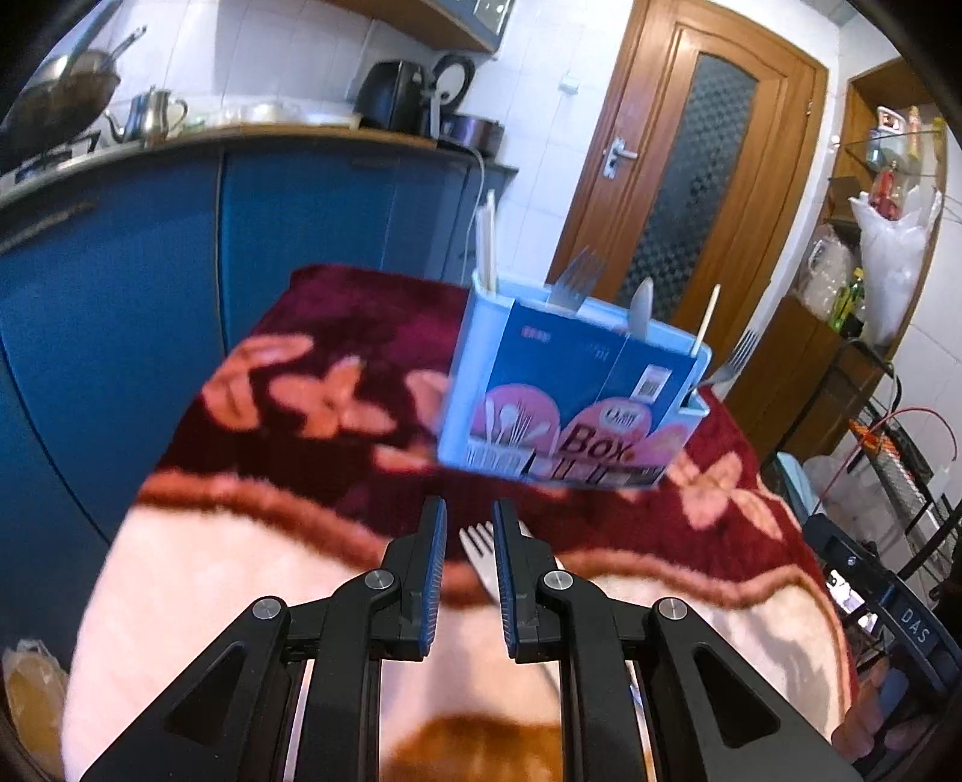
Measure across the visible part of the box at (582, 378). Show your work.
True size ≈ 13.4 cm
Edge pixels: (559, 484), (599, 300)
Size in the image = √((599 − 559)² + (484 − 300)²) = 188 px
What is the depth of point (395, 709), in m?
0.121
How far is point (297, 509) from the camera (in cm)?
18.7
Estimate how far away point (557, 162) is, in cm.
121.7
